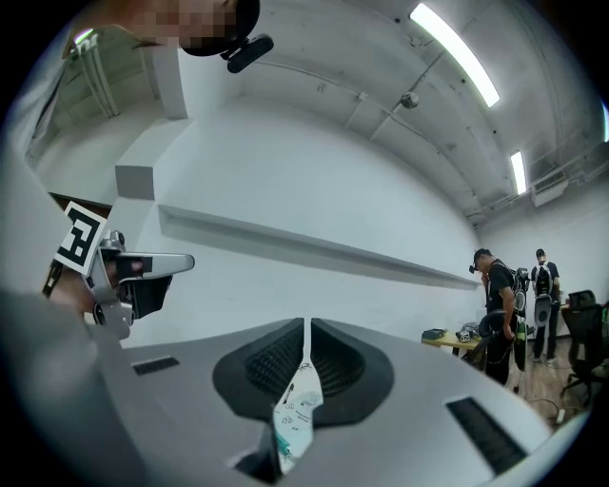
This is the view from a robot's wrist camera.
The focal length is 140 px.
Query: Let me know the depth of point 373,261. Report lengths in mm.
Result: Roughly 1167mm
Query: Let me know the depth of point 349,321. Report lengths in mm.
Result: Roughly 956mm
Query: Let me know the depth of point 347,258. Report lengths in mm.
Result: Roughly 1093mm
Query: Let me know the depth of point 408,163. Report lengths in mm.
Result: Roughly 1752mm
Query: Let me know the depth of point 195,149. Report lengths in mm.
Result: Roughly 786mm
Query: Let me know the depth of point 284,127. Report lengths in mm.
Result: Roughly 1118mm
